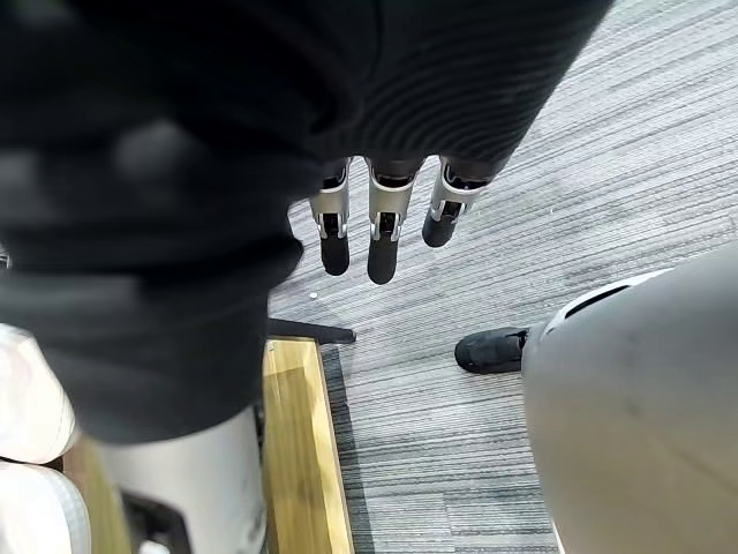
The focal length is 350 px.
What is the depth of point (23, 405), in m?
0.228
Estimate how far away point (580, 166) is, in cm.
51.0
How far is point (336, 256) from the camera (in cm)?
15.7
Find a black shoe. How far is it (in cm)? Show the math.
Location: (492, 351)
Endpoints: (491, 330), (491, 373)
Apparent span = 373 - 330 = 43 px
Real span ~ 6.3 cm
Distance = focal length * real span / apparent span = 350 * 6.3 / 43 = 51.3 cm
